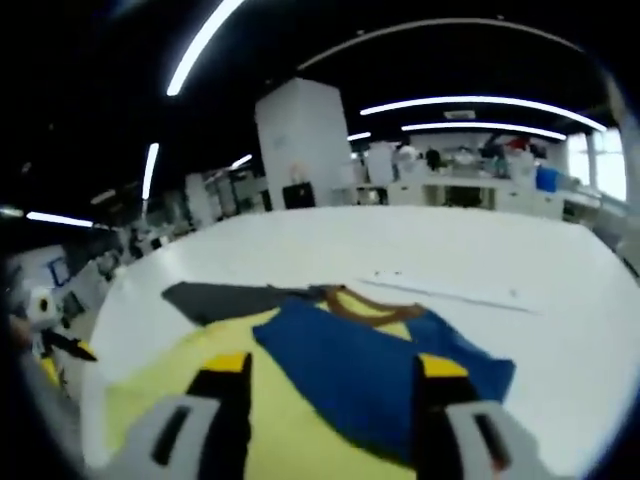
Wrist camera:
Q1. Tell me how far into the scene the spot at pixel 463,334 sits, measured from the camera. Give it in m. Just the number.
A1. 0.194

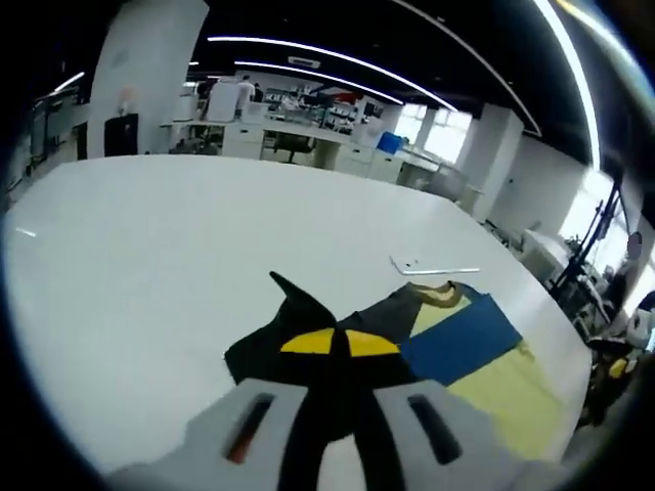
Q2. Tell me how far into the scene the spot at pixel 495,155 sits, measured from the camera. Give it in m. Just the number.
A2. 3.127

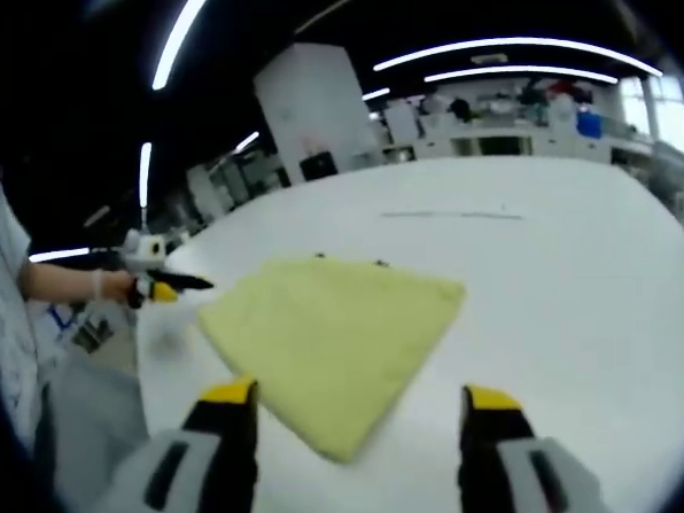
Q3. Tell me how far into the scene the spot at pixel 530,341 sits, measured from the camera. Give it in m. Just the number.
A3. 0.147

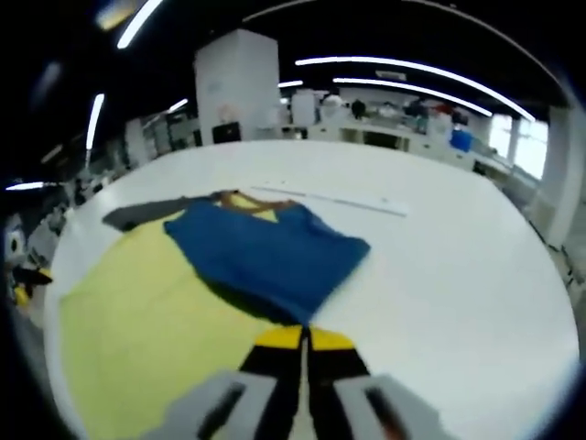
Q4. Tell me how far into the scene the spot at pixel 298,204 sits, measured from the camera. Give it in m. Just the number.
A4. 0.284

